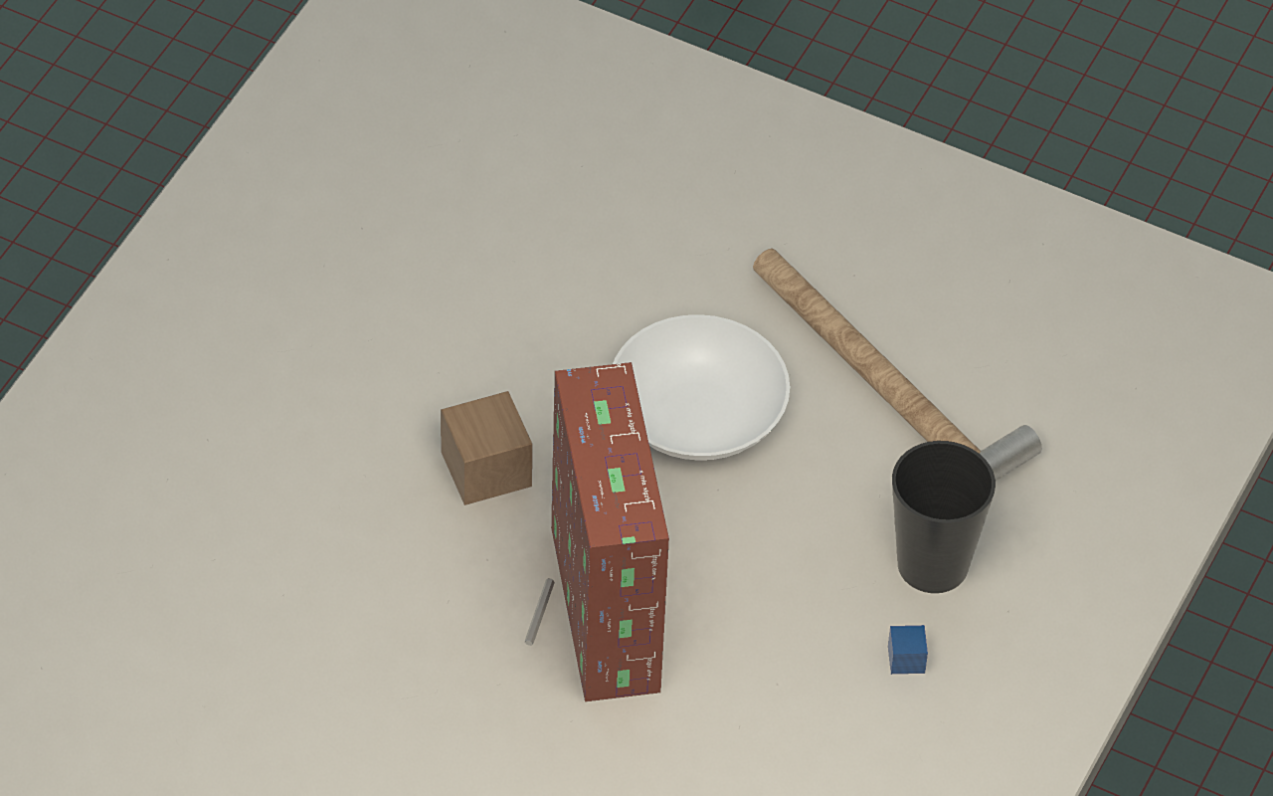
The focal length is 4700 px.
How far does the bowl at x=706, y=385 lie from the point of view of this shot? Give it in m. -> around 3.84 m
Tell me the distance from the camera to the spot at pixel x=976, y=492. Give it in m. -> around 3.69 m
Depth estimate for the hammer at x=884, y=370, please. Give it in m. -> around 3.83 m
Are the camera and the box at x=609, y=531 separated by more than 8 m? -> no
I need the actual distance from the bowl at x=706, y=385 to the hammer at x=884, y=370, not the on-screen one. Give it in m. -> around 0.15 m
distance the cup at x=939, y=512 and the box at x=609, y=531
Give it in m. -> around 0.35 m
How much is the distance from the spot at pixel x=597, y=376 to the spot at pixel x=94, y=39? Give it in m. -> around 1.74 m
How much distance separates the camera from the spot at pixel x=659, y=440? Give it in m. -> around 3.80 m
